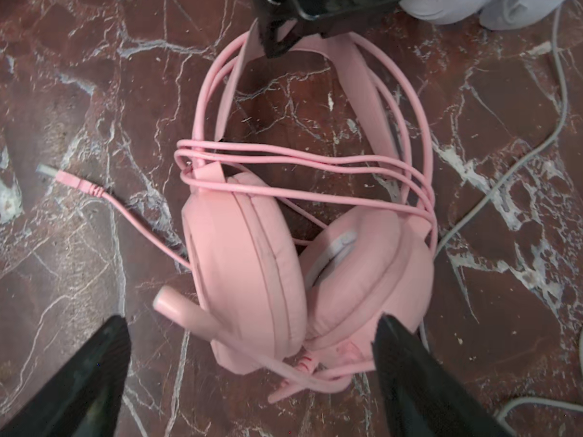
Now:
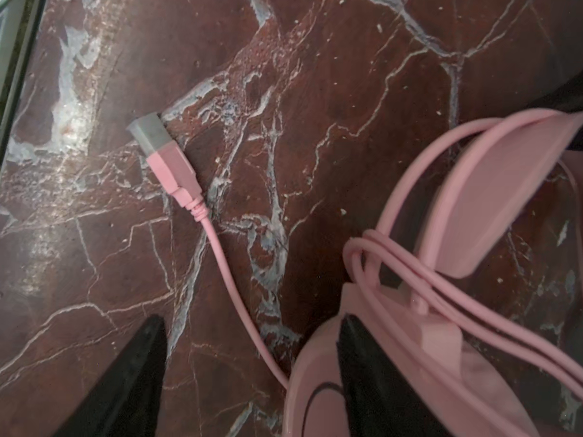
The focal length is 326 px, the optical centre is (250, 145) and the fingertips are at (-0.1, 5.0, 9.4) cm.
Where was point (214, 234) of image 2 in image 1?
[119, 204]
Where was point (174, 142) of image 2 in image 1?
[71, 174]
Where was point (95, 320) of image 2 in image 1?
[69, 304]
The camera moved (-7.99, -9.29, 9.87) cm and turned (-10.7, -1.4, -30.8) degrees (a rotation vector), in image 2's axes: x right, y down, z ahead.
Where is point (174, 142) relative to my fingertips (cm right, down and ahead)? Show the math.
In image 1: (71, 174)
Lens distortion: small
Without the rotation = (71, 174) rotated by (10.7, 1.4, 30.8) degrees = (103, 20)
Shift in y = 20 − 142 = -122 px
Pixels from centre = 20 − 145 = -125 px
Depth = (focal length × move down − pixels from centre × move ahead) ÷ shift = (326 × (-9.29) − (-125) × 9.87) ÷ (-122) = (-3028.54 − (-1233.75)) ÷ (-122) = -1794.79 ÷ (-122) = 14.7 cm
Right of the camera = (x − centre x) × depth ÷ focal length = (174 − 250) × 14.7 ÷ 326 = -3.4 cm
Down from the camera = (y − centre y) × depth ÷ focal length = (142 − 145) × 14.7 ÷ 326 = -0.1 cm
Offset = (right, down, depth) − fingertips = (-3.4, -0.1, 14.7) − (-0.1, 5.0, 9.4) = (-3.3, -5.1, 5.3) cm
Is that point where the fingertips would close? no
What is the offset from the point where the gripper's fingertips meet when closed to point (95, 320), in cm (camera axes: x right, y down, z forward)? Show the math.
In image 1: (69, 304)
Lens distortion: small
Without the rotation = (69, 304) rotated by (10.7, 1.4, 30.8) degrees = (49, 132)
Shift in y = 132 − 320 = -188 px
Pixels from centre = 132 − 145 = -13 px
Depth = (focal length × move down − pixels from centre × move ahead) ÷ shift = (326 × (-9.29) − (-13) × 9.87) ÷ (-188) = (-3028.54 − (-128.31)) ÷ (-188) = -2900.23 ÷ (-188) = 15.4 cm
Right of the camera ≈ -7.3 cm
Down from the camera ≈ 7.8 cm
Offset = (right, down, depth) − fingertips = (-7.3, 7.8, 15.4) − (-0.1, 5.0, 9.4) = (-7.2, 2.8, 6.0) cm
Is that point where the fingertips would close? no
